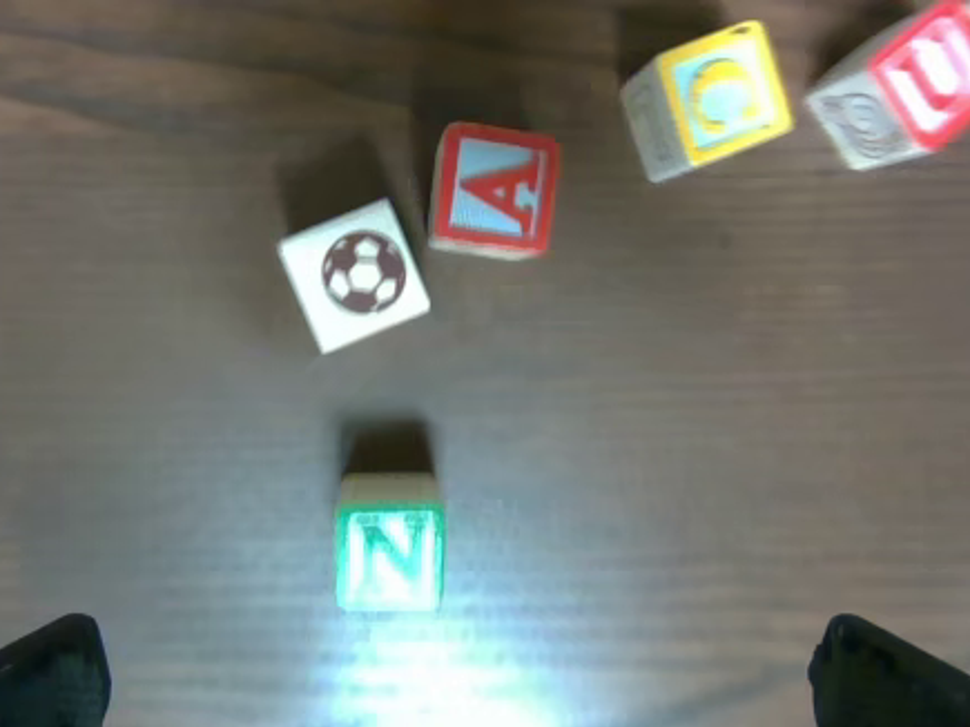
[request] camera to the red-bordered cube at [942, 79] distance pls
Use cm. A rough figure will do. Just the number.
[reply] 19
[request] sideways offset the pale wooden cube at [346, 257] vs gripper
Use cm. A rough figure will do. Just the number. Positive means left.
[reply] 3
[request] Left of the end effector or right of it, where's the red-faced cube at [500, 166]?
[reply] right
[request] Figure out whether the red-bordered cube at [942, 79] lies left or right of the hand.
[reply] right
